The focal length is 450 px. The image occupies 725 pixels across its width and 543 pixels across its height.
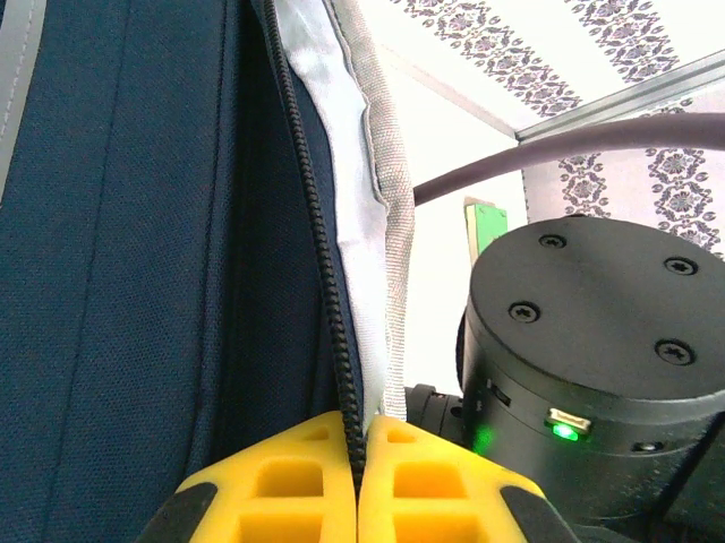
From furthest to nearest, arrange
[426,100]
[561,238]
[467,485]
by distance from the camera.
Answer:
[426,100]
[561,238]
[467,485]

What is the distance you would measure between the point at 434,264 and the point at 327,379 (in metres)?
0.459

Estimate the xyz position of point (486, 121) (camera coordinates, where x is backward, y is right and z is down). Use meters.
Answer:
(-0.702, 0.208, -0.243)

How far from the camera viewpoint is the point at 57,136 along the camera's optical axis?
9.2 centimetres

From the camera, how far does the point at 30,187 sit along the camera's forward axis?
0.089m

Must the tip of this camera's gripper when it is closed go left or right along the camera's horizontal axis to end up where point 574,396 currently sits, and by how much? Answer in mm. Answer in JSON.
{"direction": "right", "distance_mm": 40}

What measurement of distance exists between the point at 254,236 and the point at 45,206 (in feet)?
0.138

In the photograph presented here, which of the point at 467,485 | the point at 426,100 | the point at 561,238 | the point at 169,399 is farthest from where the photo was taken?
the point at 426,100

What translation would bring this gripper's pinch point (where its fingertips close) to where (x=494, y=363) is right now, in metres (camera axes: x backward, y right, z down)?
(-0.001, 0.029, -0.016)

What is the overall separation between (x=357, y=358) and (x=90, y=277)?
0.056 meters

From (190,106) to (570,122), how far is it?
0.811m

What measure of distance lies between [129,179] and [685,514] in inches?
5.67

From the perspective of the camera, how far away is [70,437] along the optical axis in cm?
8.1

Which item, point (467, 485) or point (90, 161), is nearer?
point (467, 485)

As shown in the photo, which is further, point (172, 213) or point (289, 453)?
point (172, 213)

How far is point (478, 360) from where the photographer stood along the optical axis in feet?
0.330

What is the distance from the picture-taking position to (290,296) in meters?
0.098

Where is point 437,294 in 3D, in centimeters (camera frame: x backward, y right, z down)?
(-53.4, 9.9, 2.3)

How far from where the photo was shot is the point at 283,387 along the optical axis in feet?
0.312

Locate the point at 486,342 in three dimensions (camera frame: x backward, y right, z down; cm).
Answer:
(-9.5, 2.8, 1.4)

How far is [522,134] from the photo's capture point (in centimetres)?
81.6

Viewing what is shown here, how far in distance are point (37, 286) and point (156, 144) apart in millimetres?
38

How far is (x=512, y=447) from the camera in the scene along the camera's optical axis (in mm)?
102

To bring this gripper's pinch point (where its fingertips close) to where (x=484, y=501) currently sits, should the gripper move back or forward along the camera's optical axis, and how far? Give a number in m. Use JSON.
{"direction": "back", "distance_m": 0.033}

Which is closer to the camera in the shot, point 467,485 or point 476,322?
point 467,485

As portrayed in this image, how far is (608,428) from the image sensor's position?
83mm

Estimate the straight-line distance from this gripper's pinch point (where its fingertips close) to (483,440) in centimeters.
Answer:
3.7
